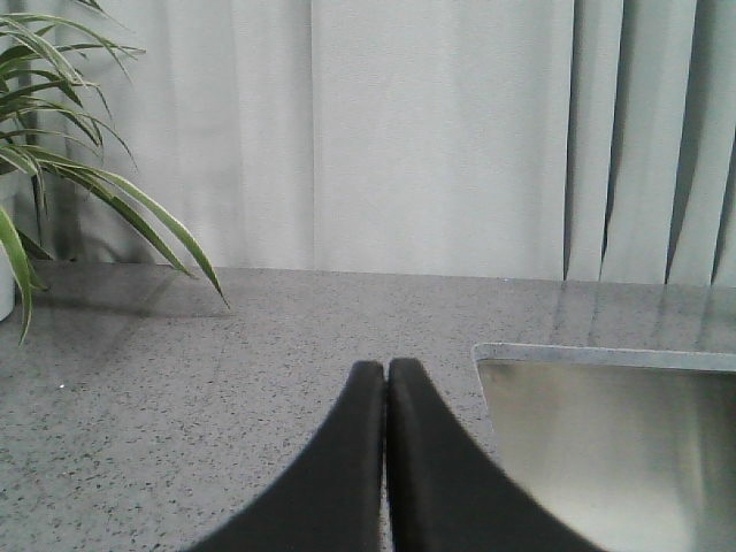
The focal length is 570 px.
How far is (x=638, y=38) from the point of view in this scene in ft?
1.811

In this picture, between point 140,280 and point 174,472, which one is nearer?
point 174,472

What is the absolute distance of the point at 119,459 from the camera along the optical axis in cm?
31.5

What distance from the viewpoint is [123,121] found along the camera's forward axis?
62.3cm

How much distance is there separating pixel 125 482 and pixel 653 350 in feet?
1.311

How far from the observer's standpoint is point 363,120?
0.604 m

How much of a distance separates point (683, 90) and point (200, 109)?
1.618 ft

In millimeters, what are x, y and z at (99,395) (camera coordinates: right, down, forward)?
(-167, 97, 379)

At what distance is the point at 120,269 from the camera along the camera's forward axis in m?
0.631

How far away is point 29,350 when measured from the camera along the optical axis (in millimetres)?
440

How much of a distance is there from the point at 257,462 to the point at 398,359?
232 mm

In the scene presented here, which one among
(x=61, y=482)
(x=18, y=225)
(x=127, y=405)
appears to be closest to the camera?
(x=61, y=482)

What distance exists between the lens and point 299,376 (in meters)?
0.405

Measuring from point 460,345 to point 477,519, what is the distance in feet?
1.335

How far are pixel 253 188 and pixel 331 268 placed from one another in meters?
0.128

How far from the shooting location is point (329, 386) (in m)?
0.393

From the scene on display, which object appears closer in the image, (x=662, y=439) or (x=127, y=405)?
(x=127, y=405)

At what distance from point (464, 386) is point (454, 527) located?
34.8cm

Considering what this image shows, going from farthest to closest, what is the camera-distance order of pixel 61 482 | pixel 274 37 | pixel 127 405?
pixel 274 37 > pixel 127 405 > pixel 61 482

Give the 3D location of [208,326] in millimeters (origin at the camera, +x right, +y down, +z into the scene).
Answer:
(-122, 66, 488)

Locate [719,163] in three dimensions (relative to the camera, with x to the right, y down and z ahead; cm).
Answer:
(37.6, -8.7, 57.6)

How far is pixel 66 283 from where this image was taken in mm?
585

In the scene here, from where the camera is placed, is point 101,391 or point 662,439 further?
point 662,439
